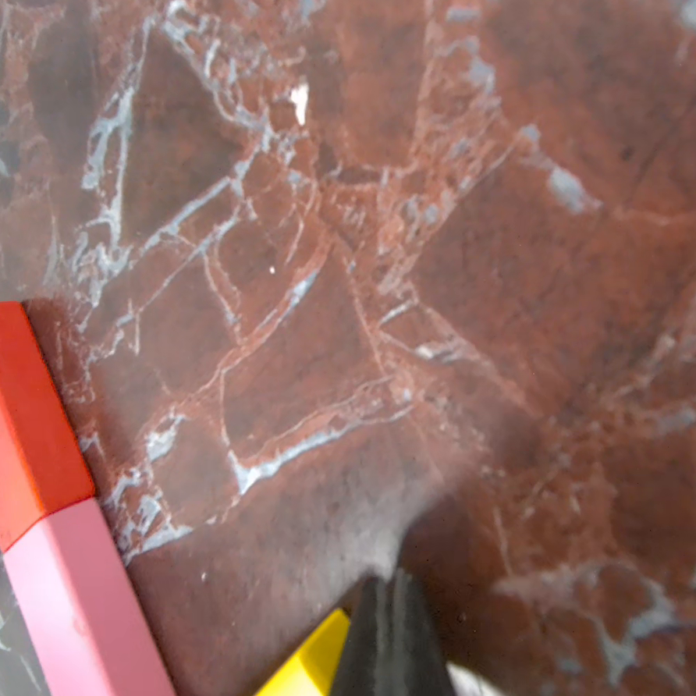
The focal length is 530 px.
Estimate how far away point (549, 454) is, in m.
0.082
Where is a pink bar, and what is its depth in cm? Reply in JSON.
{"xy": [79, 605], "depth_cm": 13.0}
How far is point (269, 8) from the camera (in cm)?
10.2
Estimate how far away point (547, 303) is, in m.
0.080
